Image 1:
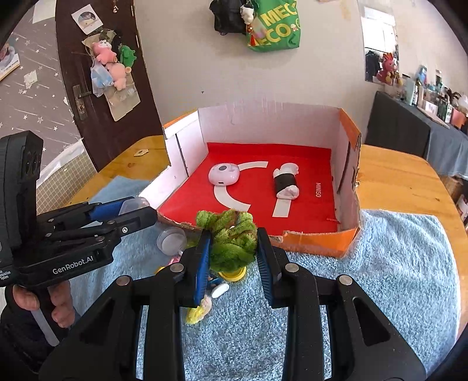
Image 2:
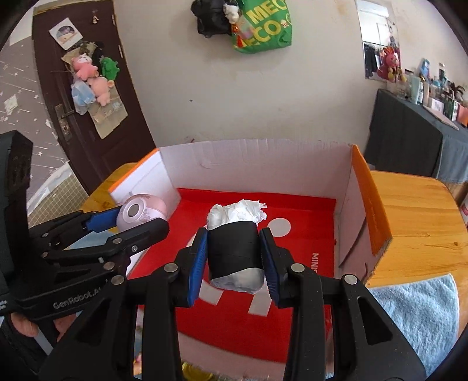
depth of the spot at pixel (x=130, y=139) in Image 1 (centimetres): 130.1
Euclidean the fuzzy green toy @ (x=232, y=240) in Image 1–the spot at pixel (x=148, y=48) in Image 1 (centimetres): 177.4
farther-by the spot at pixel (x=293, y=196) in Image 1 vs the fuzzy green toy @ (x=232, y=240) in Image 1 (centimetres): 14.2
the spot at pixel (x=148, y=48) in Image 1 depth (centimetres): 111.2
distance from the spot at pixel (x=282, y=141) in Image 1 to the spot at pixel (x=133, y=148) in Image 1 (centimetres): 50.9
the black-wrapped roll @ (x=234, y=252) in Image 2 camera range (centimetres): 9.8
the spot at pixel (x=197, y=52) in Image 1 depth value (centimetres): 108.1
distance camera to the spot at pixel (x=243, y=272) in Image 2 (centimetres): 9.1
